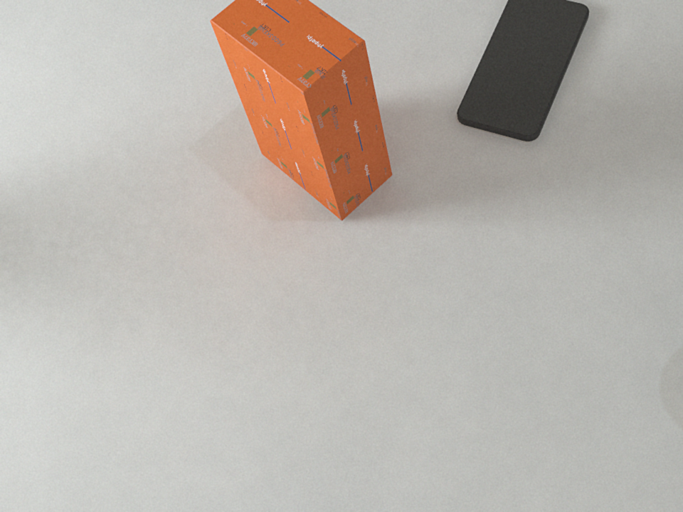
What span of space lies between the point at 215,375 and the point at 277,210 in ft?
0.525

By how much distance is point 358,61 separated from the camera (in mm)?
782

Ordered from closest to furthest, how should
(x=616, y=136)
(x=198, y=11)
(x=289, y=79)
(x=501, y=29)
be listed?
(x=289, y=79) → (x=616, y=136) → (x=501, y=29) → (x=198, y=11)

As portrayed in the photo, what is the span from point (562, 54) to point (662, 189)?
160 mm

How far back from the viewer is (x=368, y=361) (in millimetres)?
849

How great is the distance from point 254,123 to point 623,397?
37.8 centimetres

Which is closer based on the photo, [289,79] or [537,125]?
[289,79]

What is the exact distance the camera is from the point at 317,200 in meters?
0.926

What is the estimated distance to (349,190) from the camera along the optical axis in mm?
891

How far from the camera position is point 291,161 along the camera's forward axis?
905 mm

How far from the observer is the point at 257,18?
2.611 ft

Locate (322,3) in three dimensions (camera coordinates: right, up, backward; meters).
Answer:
(-0.018, 0.247, -1.037)

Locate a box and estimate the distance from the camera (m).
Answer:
[307,97], 0.764 m

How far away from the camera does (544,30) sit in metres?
0.969

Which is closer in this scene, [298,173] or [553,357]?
[553,357]

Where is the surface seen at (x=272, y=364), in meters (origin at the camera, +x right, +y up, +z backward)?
(-0.056, -0.088, -0.860)

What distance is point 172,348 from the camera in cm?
88.1

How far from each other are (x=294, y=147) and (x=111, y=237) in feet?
0.643
